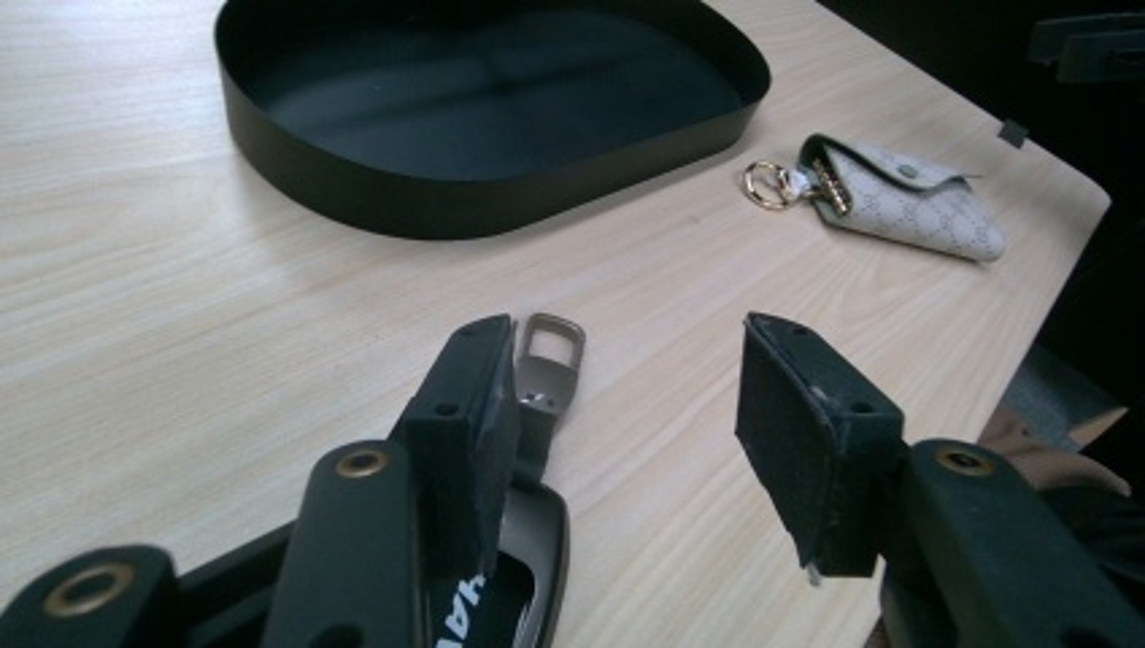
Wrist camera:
Poking the key pouch so it moves toward the image's vertical centre line: left or right side? Answer: Right.
Turning the picture 90 degrees anticlockwise into portrait, which half would hold the key pouch, the top or bottom? Answer: Top.
